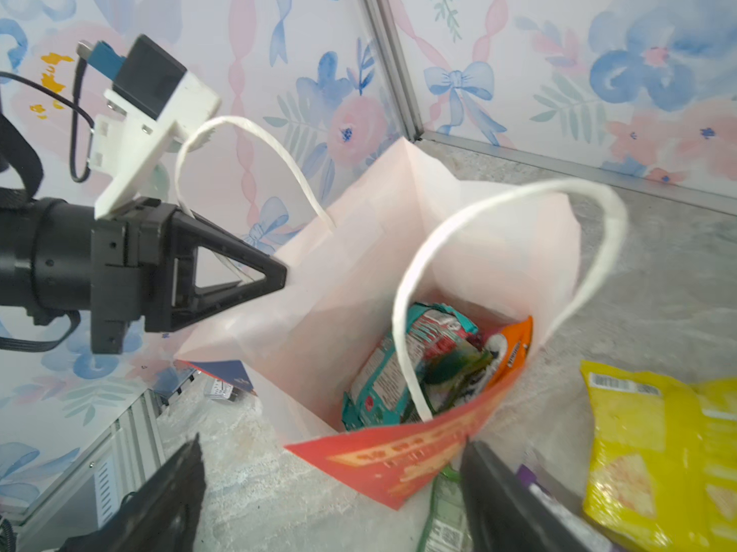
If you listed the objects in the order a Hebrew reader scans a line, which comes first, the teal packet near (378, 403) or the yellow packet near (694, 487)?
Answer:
The yellow packet.
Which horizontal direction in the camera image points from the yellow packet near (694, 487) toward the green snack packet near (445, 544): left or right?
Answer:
Left.
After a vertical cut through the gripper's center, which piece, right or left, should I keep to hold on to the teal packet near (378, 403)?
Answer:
Right.
